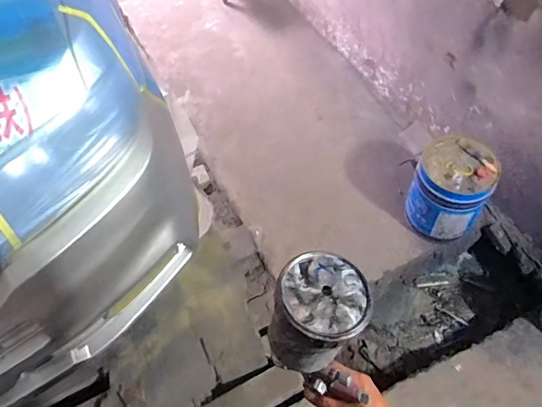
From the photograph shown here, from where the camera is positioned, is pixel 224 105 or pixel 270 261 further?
pixel 224 105

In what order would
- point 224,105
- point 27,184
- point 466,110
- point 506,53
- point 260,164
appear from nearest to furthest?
point 27,184 < point 506,53 < point 466,110 < point 260,164 < point 224,105

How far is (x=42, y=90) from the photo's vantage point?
749mm

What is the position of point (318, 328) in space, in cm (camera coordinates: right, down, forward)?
(4.5, 12.0, 40.0)

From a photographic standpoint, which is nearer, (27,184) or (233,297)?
(27,184)

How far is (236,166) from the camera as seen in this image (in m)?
2.038

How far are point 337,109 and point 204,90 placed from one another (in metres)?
0.750

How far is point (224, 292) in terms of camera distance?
63.39 inches

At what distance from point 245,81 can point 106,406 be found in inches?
67.82

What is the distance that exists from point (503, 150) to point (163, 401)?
1.566 meters

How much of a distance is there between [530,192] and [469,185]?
0.394 meters

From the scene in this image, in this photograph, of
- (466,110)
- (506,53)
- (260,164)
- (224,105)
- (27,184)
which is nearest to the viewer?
(27,184)

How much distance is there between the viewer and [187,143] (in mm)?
1490

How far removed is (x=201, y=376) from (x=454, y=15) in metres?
1.611

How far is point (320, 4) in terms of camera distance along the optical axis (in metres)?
2.508

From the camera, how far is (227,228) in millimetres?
1833

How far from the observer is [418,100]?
78.21 inches

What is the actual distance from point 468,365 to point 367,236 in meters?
0.628

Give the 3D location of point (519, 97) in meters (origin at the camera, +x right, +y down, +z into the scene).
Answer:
(0.880, -0.376, 1.449)

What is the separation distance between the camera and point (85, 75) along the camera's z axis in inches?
31.29

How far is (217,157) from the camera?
210.2 cm

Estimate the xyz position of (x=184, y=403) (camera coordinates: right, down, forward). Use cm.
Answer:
(-29.2, 67.8, 144.4)
